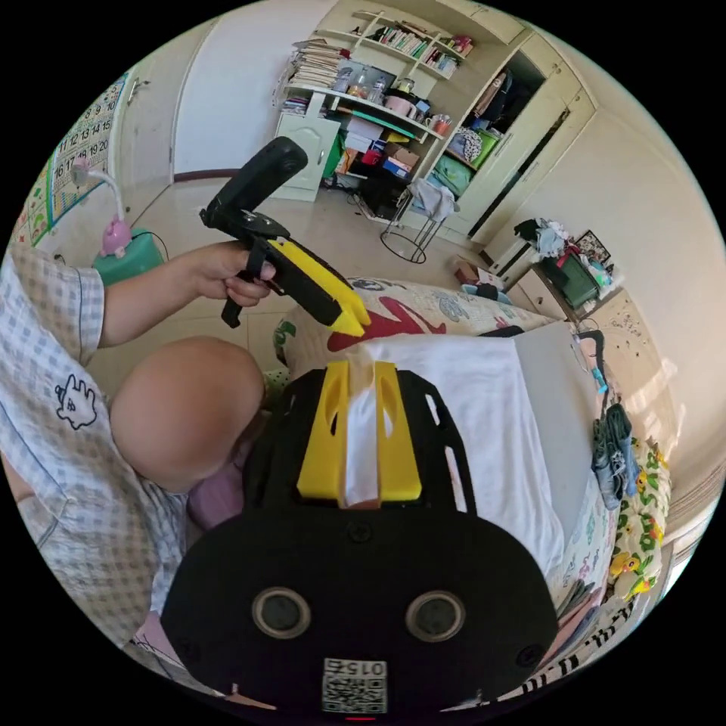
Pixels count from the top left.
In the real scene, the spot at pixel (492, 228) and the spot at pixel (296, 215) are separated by 261.4 cm, point to point.
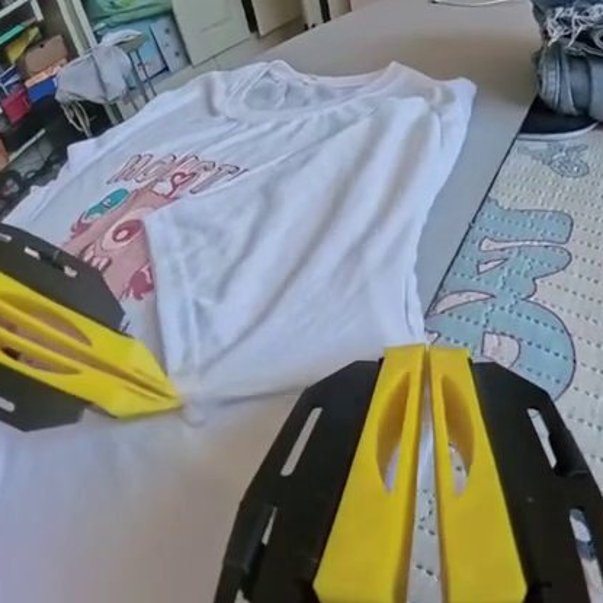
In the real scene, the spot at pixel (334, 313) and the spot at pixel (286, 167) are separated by 18.6 cm, point to point.
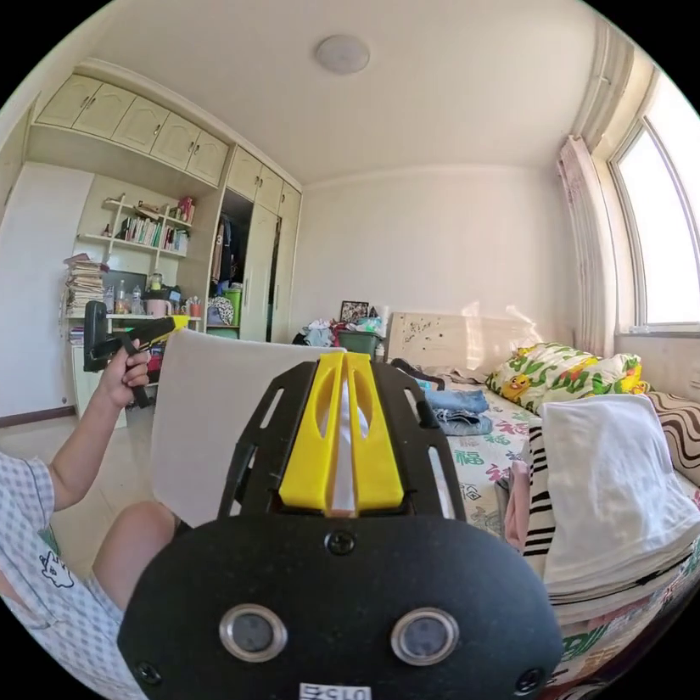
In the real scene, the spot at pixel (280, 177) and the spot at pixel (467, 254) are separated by 299.7 cm, point to point.
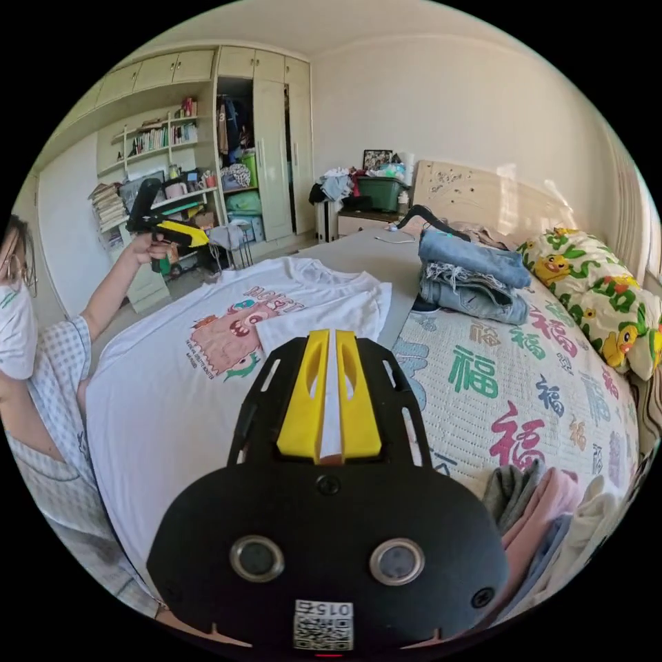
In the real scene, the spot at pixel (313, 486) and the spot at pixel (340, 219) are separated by 245.9 cm, point to point.
